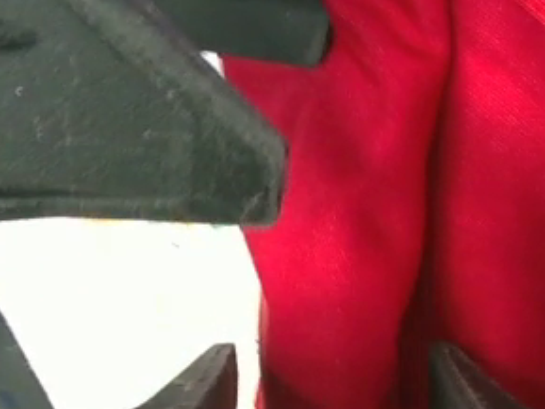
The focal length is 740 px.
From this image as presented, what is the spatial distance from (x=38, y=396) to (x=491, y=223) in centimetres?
28.7

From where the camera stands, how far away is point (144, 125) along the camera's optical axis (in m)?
0.090

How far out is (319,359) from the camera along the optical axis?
135mm

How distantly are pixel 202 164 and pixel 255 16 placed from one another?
5.4 cm

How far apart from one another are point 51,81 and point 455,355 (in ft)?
0.271

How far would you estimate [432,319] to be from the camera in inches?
5.64

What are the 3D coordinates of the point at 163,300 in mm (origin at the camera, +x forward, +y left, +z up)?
(242, 35, -31)

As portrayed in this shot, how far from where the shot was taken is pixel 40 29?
0.278 feet

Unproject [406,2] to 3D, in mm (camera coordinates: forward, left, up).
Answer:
(126, -23, 34)

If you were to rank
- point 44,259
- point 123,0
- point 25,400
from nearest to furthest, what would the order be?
1. point 123,0
2. point 44,259
3. point 25,400

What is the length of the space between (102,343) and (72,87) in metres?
0.214

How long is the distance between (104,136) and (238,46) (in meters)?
0.056

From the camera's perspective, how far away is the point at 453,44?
0.432 ft

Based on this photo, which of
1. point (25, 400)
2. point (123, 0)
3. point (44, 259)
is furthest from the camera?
point (25, 400)

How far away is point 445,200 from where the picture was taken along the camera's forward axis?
137mm

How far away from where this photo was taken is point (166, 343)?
0.803 ft

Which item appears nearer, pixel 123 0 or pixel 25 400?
pixel 123 0

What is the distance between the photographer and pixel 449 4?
0.131 meters

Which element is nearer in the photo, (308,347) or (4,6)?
(4,6)

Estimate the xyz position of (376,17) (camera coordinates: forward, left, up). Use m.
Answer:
(0.128, -0.018, 0.032)

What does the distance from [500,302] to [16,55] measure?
3.55 inches

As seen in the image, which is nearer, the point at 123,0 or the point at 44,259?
the point at 123,0

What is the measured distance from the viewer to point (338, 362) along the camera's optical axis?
0.133 m
